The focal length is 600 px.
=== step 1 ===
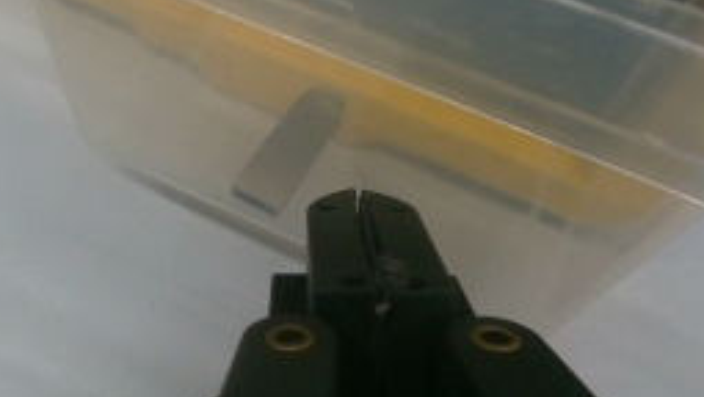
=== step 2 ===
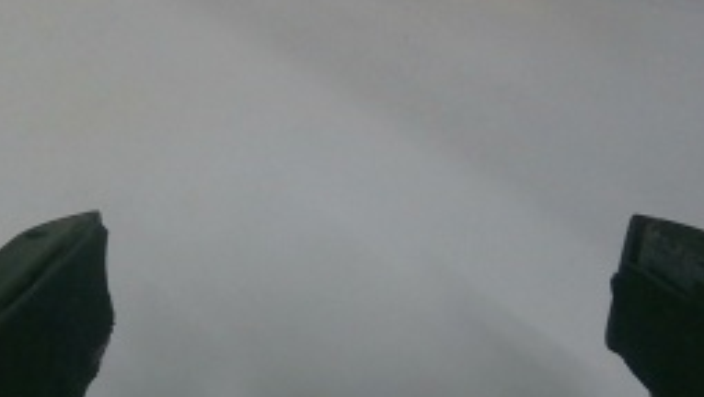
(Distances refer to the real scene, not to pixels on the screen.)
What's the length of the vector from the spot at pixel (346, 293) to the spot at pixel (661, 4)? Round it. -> about 23 centimeters
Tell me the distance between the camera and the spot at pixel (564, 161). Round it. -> about 21 centimeters
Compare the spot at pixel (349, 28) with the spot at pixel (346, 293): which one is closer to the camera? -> the spot at pixel (346, 293)
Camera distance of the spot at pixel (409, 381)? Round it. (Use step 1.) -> about 8 centimeters
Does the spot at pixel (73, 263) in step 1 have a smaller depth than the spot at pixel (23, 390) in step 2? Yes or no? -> no
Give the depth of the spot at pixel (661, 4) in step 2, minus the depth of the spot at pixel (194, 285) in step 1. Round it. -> 15 centimeters
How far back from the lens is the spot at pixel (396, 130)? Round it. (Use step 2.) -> about 21 centimeters
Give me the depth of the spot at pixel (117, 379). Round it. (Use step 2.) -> about 13 centimeters
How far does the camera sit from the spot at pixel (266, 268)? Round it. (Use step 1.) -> about 15 centimeters
